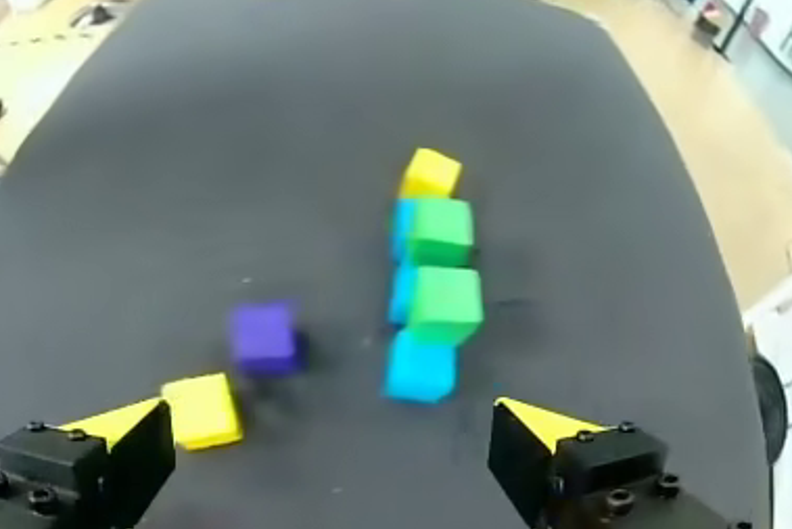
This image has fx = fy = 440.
Which way would a fan aimed from the yellow cube at (205, 421) at the blue cube at (421, 375) push the air, right or left as seen by the camera? Right.
To push the purple cube at (262, 333) out of the shot without it ever being centred, should the camera turn left or right? Right.
Sweeping a vertical line from the image's left edge toward its right, would it reach the purple cube at (262, 333) before the blue cube at (421, 375)? Yes.
In a coordinate system for this image where y increases upward, would the green cube at (448, 295) get a lower y value than the blue cube at (421, 375)? No.
Would cropping away the left half of this picture keep the yellow cube at (205, 421) in view? No.
